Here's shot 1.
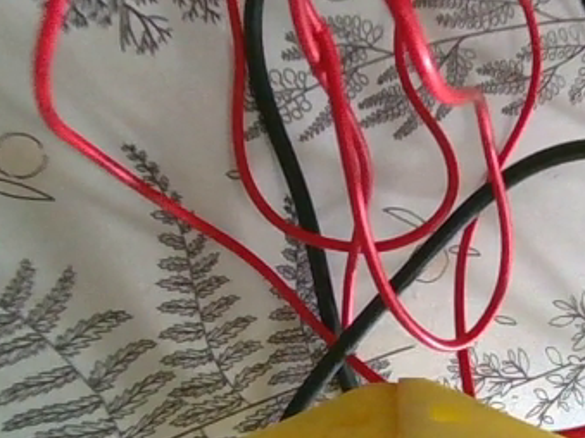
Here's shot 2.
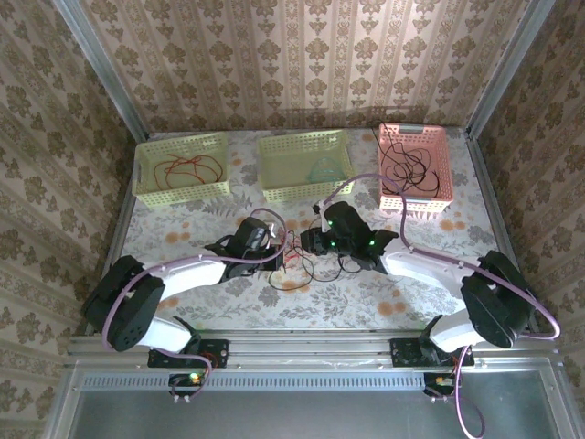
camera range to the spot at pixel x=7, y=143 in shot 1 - 0.109 m
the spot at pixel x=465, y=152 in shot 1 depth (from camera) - 0.132 m
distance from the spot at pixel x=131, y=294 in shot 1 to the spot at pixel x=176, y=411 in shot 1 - 0.021 m
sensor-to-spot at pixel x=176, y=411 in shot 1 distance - 0.116 m
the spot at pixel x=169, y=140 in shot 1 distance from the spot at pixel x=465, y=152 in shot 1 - 0.057 m
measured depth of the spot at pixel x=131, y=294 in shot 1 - 0.114 m
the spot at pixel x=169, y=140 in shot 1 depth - 0.115 m
